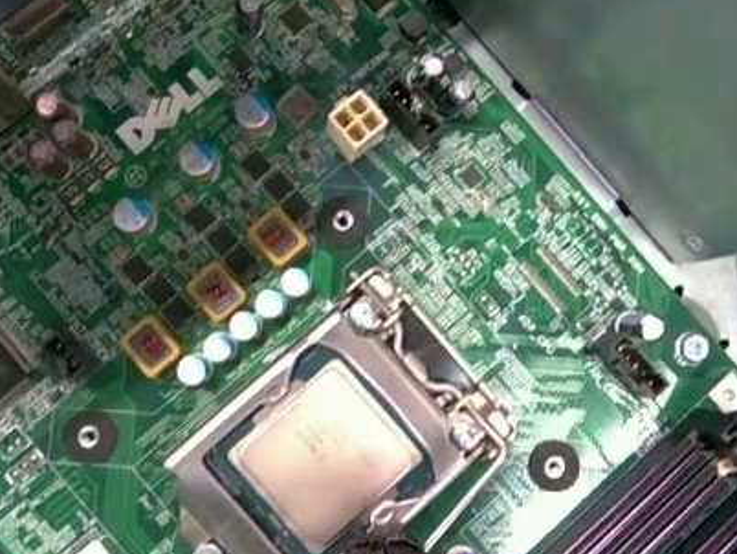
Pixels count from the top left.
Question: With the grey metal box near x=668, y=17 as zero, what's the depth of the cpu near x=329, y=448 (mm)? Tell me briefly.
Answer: Estimated 30 mm.

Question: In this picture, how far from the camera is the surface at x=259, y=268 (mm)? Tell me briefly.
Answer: About 165 mm from the camera.

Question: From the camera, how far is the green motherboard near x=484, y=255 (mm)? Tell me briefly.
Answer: It's roughly 173 mm from the lens.

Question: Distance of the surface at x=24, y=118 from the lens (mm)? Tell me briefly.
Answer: It's roughly 164 mm from the lens.

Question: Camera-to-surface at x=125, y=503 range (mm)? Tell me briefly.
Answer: Estimated at 158 mm.

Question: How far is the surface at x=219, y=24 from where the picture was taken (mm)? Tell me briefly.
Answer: About 171 mm from the camera.

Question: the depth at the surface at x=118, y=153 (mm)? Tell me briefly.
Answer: Depth: 166 mm.

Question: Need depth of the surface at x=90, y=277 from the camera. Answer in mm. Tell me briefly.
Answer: 162 mm or so.

